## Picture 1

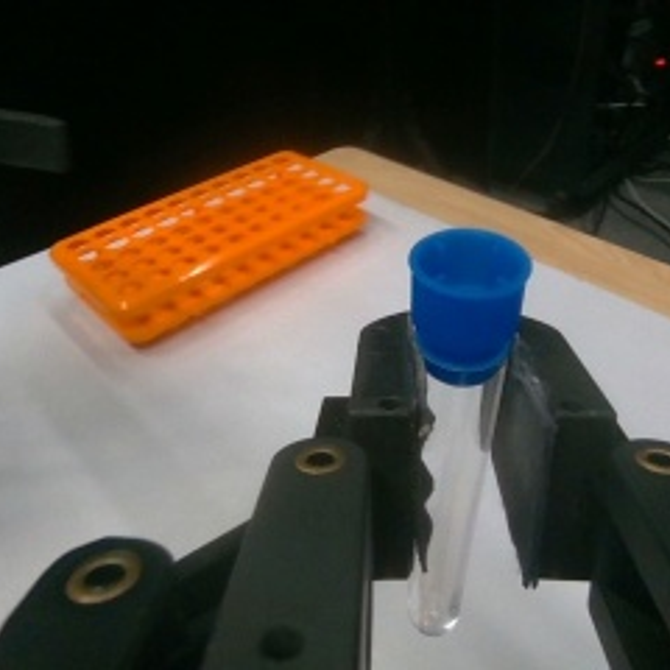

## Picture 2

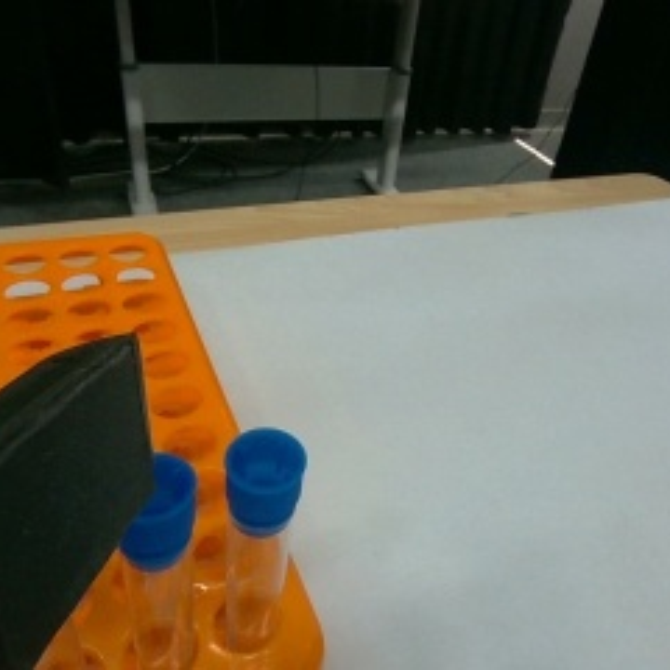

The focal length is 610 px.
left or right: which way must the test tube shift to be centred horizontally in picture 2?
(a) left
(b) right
b

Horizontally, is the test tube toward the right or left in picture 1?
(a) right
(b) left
a

